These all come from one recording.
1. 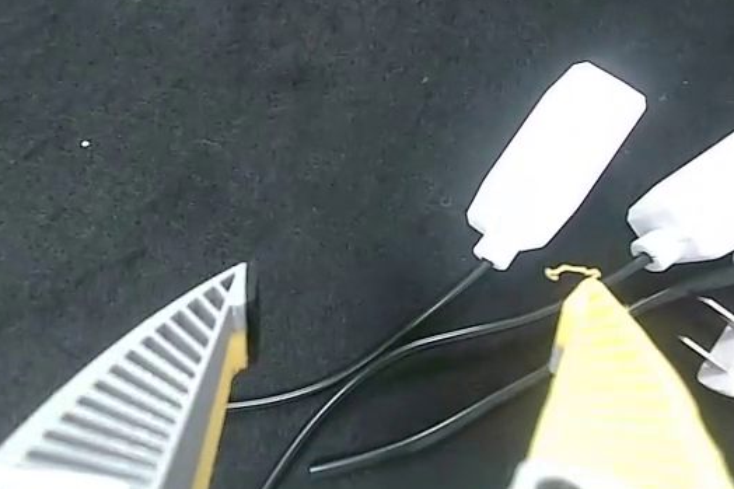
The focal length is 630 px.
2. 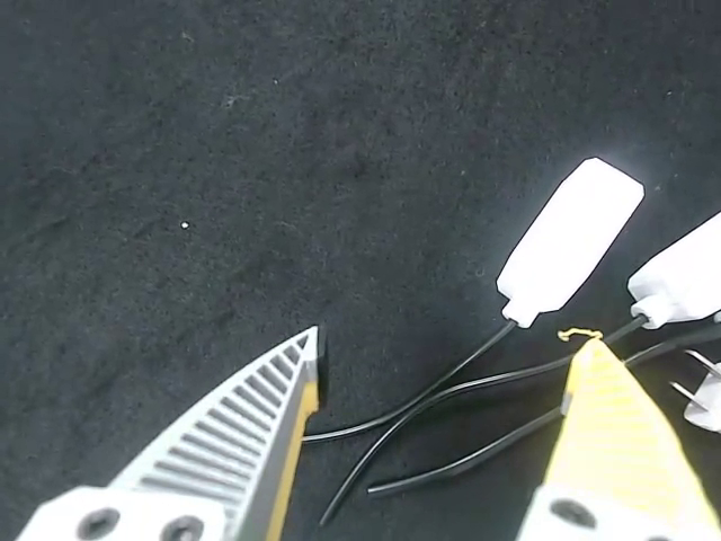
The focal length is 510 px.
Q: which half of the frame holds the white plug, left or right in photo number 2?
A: Right
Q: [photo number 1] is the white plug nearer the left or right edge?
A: Right
